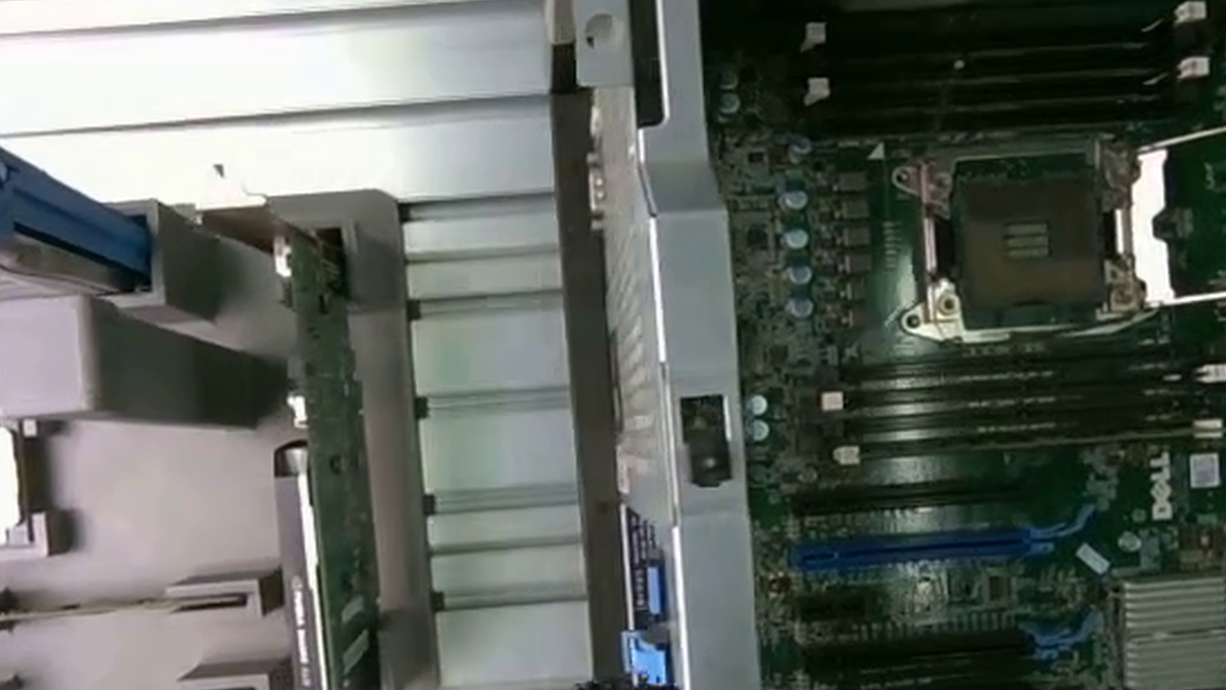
Question: Which side of the finned silver heatsink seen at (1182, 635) do I nudge, left or right, so it ends up closer to the middle of the image?
a. left
b. right
Answer: b

Question: If this photo were flipped upside down, would the finned silver heatsink appear above the CPU socket?
a. yes
b. no
Answer: a

